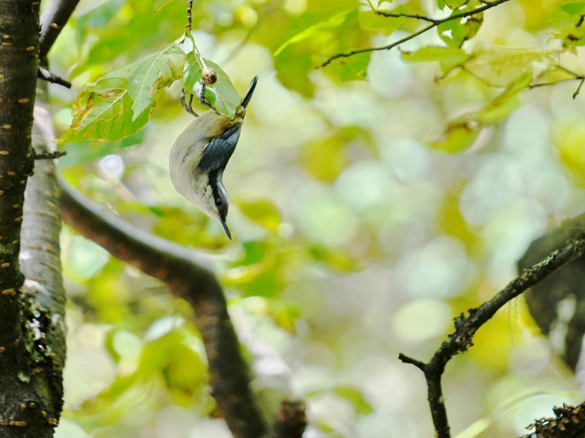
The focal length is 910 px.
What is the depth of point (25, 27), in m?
0.68
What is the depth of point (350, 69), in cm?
80.0
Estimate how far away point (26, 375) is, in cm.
81.9
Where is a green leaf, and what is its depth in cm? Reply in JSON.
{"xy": [123, 97], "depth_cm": 64.5}
